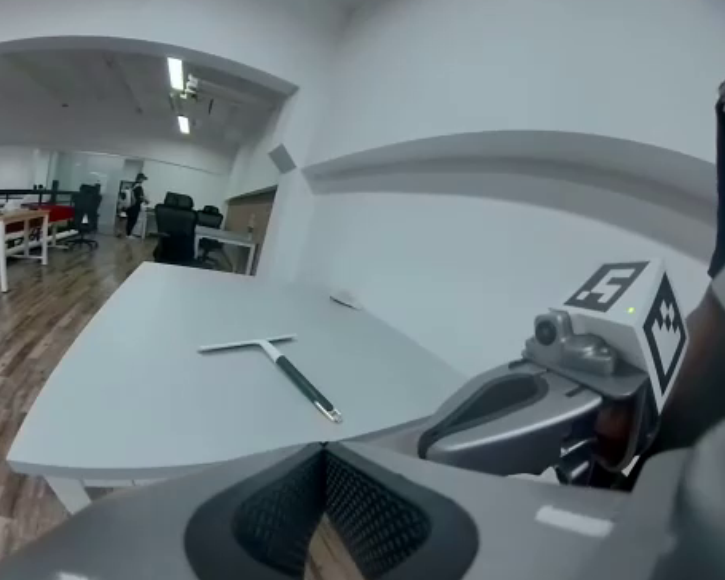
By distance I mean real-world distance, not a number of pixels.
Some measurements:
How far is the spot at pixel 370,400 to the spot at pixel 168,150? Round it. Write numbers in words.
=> Six hundred twenty-eight centimetres.
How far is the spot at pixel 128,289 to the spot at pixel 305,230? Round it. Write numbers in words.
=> One hundred thirty-eight centimetres.
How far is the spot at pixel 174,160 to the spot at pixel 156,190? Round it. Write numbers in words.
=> Seventy-five centimetres.
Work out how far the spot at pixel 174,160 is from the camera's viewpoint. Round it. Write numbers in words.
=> Four hundred two centimetres.
